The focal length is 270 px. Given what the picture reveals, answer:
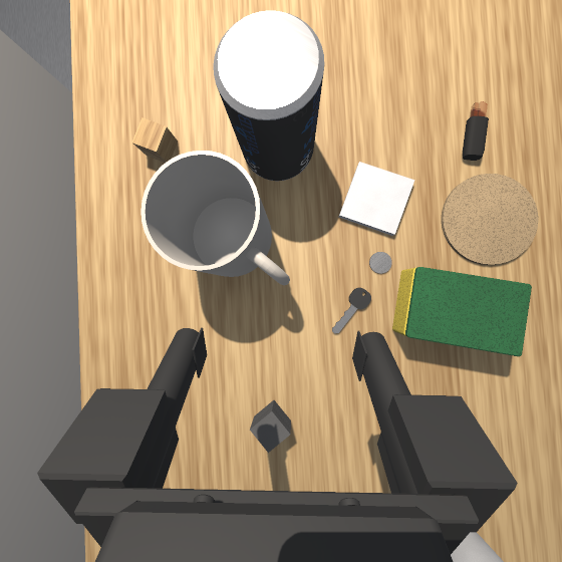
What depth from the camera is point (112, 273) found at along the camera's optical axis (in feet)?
0.959

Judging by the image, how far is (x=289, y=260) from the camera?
28.3 cm

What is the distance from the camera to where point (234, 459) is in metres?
0.279

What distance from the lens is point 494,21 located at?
28.0 centimetres

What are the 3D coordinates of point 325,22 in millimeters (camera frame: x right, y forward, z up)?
(47, 289, 273)

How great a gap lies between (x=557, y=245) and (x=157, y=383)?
0.367 meters

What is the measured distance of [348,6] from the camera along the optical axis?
0.288 meters

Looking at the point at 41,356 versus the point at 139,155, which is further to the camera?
the point at 41,356

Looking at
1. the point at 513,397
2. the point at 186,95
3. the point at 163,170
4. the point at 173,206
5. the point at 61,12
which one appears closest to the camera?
the point at 163,170

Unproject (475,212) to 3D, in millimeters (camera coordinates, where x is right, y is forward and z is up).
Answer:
(192, 271, 68)

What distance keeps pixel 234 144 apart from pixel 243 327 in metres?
0.193

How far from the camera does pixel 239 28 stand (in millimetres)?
179

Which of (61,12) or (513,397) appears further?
(61,12)

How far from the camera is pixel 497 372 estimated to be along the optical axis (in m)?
0.269

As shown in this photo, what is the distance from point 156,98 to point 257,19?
0.557 ft

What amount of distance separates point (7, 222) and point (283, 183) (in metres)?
0.429

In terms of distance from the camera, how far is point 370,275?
0.912 feet
